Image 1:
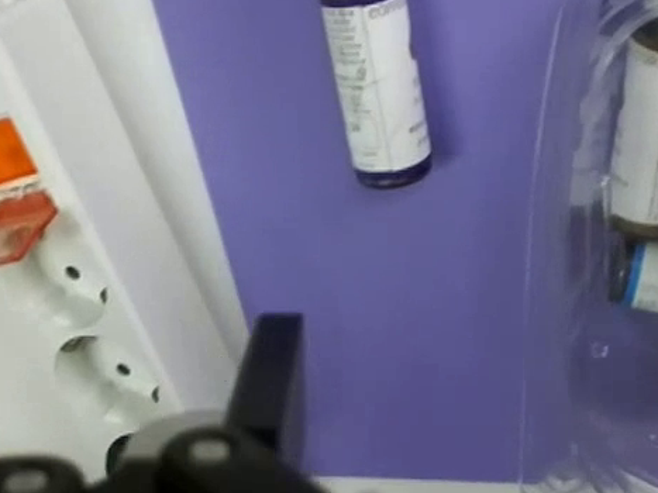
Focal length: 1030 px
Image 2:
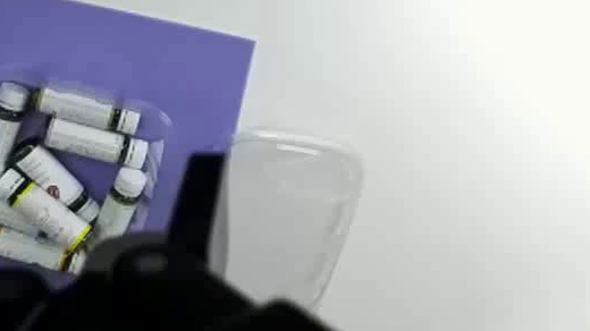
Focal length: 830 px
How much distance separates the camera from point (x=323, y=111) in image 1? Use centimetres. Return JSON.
{"result_cm": 32.7}

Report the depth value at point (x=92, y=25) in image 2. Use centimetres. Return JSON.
{"result_cm": 61.7}

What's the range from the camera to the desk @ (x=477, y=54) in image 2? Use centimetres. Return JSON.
{"result_cm": 68.0}

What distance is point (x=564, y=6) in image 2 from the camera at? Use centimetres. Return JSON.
{"result_cm": 67.7}

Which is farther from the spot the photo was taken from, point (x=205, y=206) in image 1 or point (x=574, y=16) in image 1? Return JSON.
{"result": "point (x=205, y=206) in image 1"}

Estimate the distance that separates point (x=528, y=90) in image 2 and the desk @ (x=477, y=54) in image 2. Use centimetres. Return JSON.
{"result_cm": 5.8}

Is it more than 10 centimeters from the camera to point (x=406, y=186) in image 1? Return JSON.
{"result": true}

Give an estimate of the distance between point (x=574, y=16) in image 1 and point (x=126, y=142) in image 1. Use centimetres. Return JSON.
{"result_cm": 15.4}

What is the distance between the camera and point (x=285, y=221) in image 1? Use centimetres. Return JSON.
{"result_cm": 35.2}

